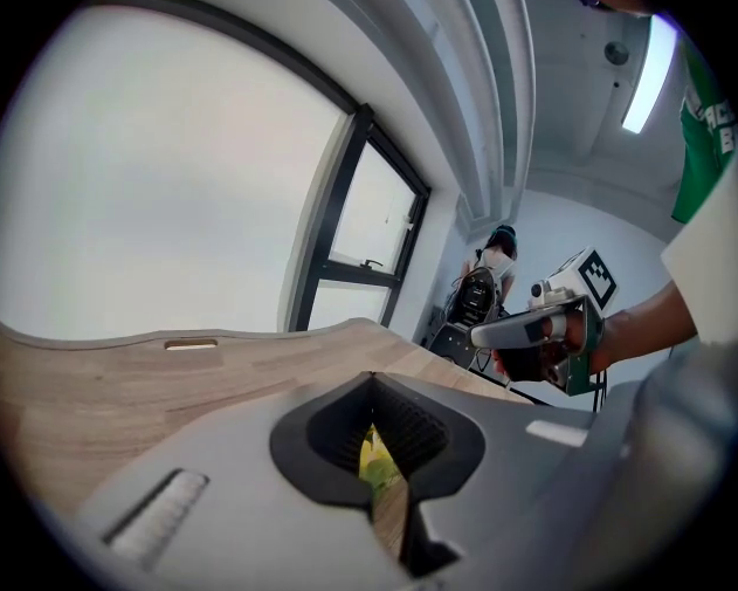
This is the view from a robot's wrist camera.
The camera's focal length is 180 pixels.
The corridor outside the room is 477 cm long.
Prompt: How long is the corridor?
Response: 477 cm

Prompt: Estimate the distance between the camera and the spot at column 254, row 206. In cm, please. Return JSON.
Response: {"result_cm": 60}

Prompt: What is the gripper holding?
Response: Something yellow and green shows between the jaws, but it's unclear whether it is being held.

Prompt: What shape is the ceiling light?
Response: Long and rectangular

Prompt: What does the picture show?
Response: A wide-angle gripper view shows a wooden table beside large frosted windows, with a person's arm holding a device at the right and another person wearing a backpack behind.

